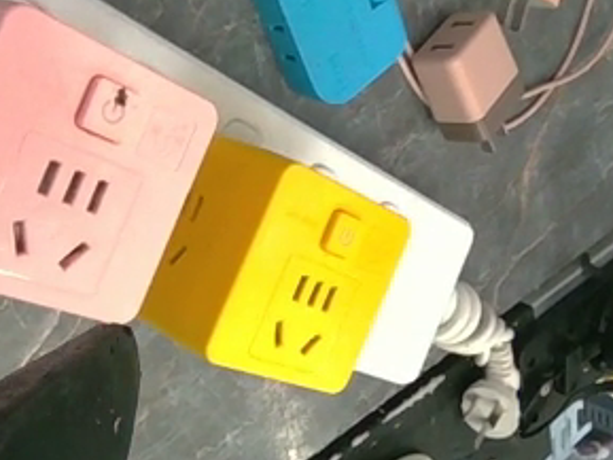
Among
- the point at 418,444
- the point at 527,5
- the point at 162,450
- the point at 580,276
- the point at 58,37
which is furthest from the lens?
the point at 580,276

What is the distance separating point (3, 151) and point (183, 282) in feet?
0.247

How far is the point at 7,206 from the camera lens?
0.200 metres

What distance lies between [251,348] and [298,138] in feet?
0.327

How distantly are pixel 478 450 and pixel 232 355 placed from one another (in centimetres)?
29.4

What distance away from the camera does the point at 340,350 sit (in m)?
0.280

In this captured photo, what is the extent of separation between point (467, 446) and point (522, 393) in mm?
43

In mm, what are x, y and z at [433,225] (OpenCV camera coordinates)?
(55, -2, 389)

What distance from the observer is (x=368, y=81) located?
0.362m

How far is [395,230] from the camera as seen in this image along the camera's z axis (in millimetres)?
280

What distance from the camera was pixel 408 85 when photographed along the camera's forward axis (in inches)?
15.83

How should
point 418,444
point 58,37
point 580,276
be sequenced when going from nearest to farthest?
point 58,37 → point 418,444 → point 580,276

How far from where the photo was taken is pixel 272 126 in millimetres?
320

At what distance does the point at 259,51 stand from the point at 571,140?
9.03 inches

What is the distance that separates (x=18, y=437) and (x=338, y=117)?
0.285m

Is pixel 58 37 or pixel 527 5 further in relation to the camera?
pixel 527 5

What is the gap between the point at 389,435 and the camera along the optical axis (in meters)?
0.453

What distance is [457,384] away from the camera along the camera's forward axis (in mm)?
483

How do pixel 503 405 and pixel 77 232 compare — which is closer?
pixel 77 232

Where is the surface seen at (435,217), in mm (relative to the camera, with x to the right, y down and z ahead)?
(56, -5, 389)

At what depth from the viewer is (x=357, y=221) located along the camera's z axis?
266 mm

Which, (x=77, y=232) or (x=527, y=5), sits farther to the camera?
(x=527, y=5)

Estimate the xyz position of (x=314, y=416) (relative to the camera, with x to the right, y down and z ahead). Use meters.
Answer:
(0.005, 0.084, 0.415)
